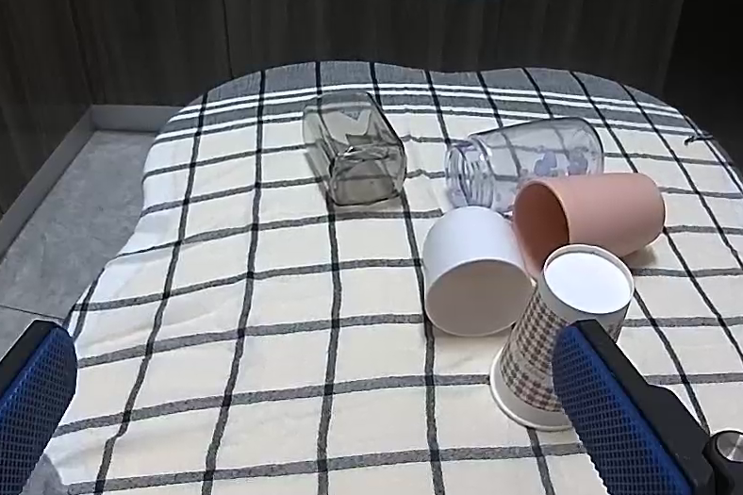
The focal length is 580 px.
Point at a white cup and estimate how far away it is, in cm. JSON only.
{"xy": [480, 285], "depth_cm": 32.9}
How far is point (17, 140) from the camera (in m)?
1.093
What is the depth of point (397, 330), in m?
0.361
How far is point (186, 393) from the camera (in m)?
0.321
